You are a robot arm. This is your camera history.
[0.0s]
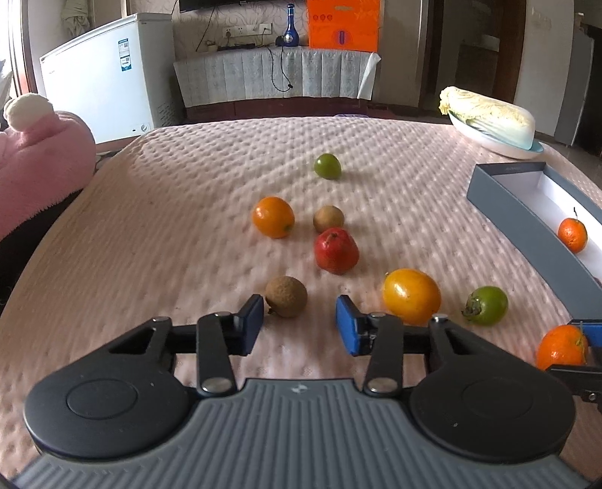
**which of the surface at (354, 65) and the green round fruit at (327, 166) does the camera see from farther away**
The surface at (354, 65)

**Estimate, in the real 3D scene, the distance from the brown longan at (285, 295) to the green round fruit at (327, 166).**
16.9 centimeters

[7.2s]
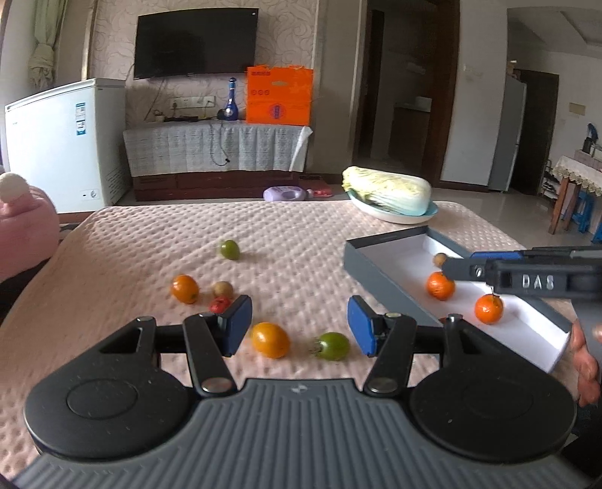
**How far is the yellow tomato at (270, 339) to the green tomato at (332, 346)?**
5.7 centimeters

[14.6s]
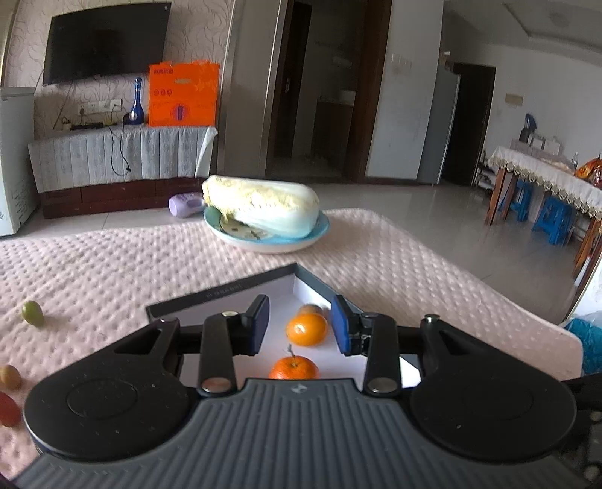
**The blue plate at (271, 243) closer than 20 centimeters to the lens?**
No

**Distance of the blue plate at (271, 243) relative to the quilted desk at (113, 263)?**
23.6 centimeters

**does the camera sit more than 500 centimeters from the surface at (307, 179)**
No

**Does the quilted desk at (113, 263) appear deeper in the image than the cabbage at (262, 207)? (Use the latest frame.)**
No

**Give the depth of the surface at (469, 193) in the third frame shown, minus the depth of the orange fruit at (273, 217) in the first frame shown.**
313.1 centimeters

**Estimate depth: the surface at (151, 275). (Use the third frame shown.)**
32.0 centimeters

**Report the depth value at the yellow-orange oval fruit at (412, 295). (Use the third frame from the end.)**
15.2 centimeters

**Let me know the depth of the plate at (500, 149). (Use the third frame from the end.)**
35.6 centimeters

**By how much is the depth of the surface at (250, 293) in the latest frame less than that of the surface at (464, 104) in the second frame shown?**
194.9 centimeters

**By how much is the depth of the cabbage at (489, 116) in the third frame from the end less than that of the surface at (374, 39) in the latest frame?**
174.2 centimeters

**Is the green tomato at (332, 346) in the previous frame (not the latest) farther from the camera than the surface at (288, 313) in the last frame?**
No

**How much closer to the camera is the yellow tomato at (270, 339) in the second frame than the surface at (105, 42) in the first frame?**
74.5 centimeters

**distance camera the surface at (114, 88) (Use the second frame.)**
137.5 centimeters

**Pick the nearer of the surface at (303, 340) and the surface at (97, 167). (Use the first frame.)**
The surface at (303, 340)

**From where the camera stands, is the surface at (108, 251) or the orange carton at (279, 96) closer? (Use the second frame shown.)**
The surface at (108, 251)

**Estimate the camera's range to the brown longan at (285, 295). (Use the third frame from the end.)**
16.1 centimeters

